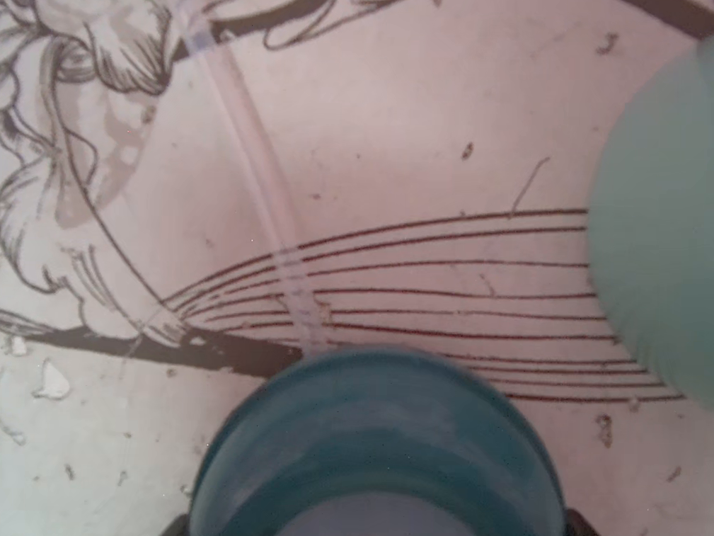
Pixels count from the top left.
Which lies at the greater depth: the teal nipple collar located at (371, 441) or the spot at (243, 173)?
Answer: That's the spot at (243, 173).
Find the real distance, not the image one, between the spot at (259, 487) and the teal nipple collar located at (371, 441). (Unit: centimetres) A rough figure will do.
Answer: I get 2 centimetres.
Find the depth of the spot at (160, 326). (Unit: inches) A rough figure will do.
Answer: It's 4 inches away.
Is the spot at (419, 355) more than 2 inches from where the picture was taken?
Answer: Yes
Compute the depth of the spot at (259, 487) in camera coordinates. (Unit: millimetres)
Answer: Depth: 72 millimetres.
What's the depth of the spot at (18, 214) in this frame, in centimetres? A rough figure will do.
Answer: I'd say 10 centimetres.
